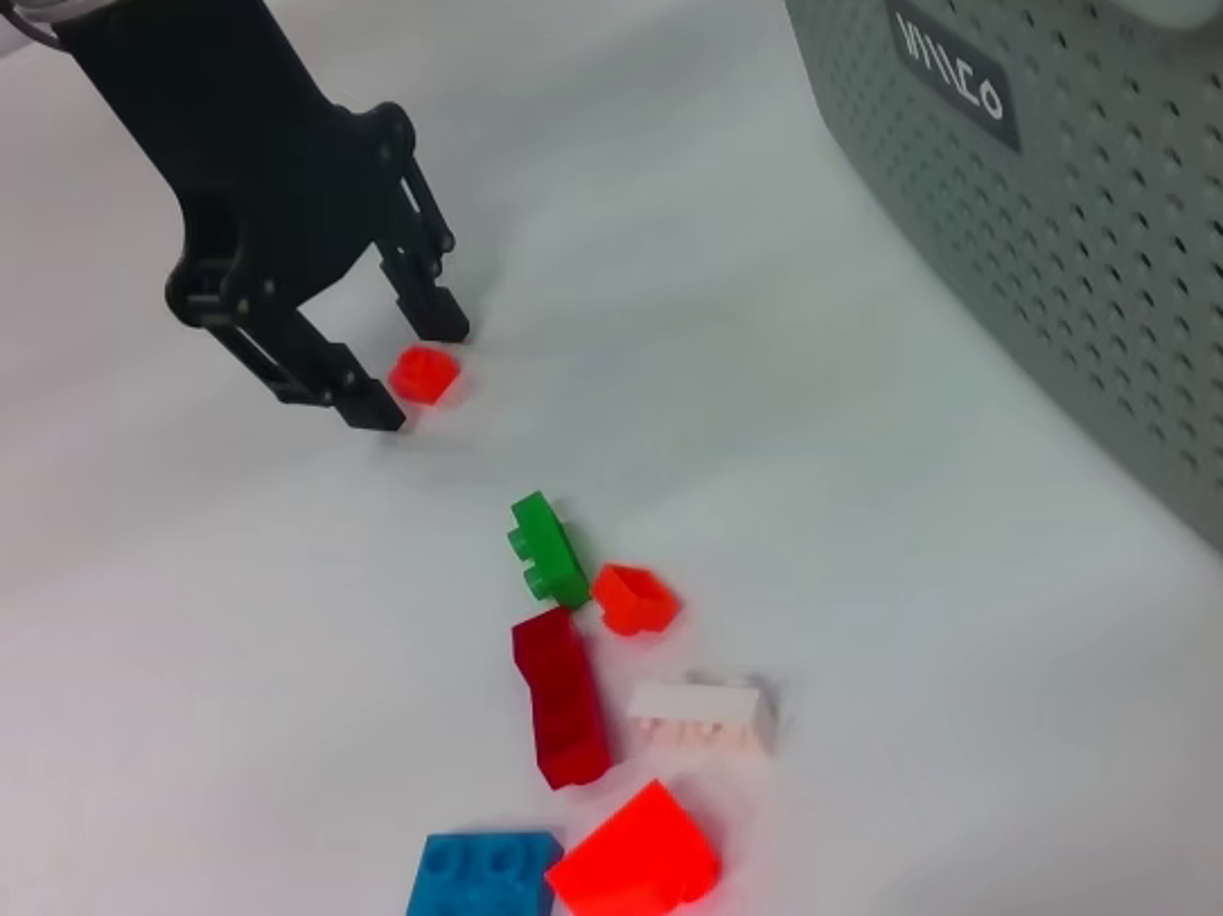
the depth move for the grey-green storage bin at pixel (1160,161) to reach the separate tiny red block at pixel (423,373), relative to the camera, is farther
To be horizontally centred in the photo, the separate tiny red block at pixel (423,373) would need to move right.
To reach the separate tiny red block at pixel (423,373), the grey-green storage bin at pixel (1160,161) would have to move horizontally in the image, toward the left.
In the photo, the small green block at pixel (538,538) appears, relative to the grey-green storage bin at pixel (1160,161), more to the left.
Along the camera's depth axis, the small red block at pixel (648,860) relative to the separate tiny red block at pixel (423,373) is closer.
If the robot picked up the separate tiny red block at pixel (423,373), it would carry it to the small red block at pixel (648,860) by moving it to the right in the frame.
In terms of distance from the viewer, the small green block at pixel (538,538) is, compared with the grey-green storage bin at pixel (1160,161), farther.
